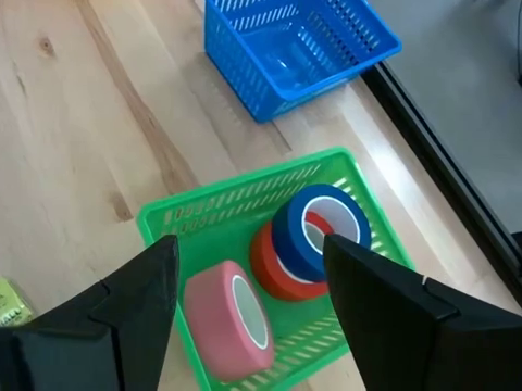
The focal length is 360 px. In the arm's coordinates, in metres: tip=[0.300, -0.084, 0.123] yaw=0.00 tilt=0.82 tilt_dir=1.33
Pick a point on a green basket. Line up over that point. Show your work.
Green basket: pixel (207, 206)
Spot straight below the gripper: (207, 293)
Error right in the picture ≈ 0.001 m
Error up in the picture ≈ 0.054 m
Picture right, in the arm's axes = (cos(yaw), sin(yaw)) = (cos(0.00), sin(0.00)) = (1.000, 0.000)
Picture up, in the arm's axes = (-sin(yaw), cos(yaw)) = (0.000, 1.000)
Move = error right × picture right + error up × picture up = 0.001 × (1.000, 0.000) + 0.054 × (0.000, 1.000) = (0.001, 0.054) m
Target = tip + move = (0.300, -0.084) + (0.001, 0.054) = (0.301, -0.030) m
Length of the move = √(0.001² + 0.054²) = 0.054 m
Lined up to begin with (within 0.02 m)? 0.054 ≥ 0.02, so no
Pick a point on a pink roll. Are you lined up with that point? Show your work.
Pink roll: pixel (228, 315)
Spot straight below the gripper: (207, 293)
Error right in the picture ≈ 0.010 m
Error up in the picture ≈ -0.011 m
Picture right, in the arm's axes = (cos(yaw), sin(yaw)) = (cos(0.00), sin(0.00)) = (1.000, 0.000)
Picture up, in the arm's axes = (-sin(yaw), cos(yaw)) = (0.000, 1.000)
Move = error right × picture right + error up × picture up = 0.010 × (1.000, 0.000) + (-0.011) × (0.000, 1.000) = (0.010, -0.011) m
Target = tip + move = (0.300, -0.084) + (0.010, -0.011) = (0.310, -0.095) m
Length of the move = √(0.010² + (-0.011)²) = 0.015 m
Lined up (within 0.02 m)? 0.015 < 0.02, so yes
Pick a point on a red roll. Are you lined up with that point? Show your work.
Red roll: pixel (272, 266)
Spot straight below the gripper: (207, 293)
Error right in the picture ≈ 0.047 m
Error up in the picture ≈ 0.023 m
Picture right, in the arm's axes = (cos(yaw), sin(yaw)) = (cos(0.00), sin(0.00)) = (1.000, 0.000)
Picture up, in the arm's axes = (-sin(yaw), cos(yaw)) = (0.000, 1.000)
Move = error right × picture right + error up × picture up = 0.047 × (1.000, 0.000) + 0.023 × (0.000, 1.000) = (0.047, 0.023) m
Target = tip + move = (0.300, -0.084) + (0.047, 0.023) = (0.347, -0.061) m
Length of the move = √(0.047² + 0.023²) = 0.052 m
Lined up (within 0.02 m)? 0.052 ≥ 0.02, so no
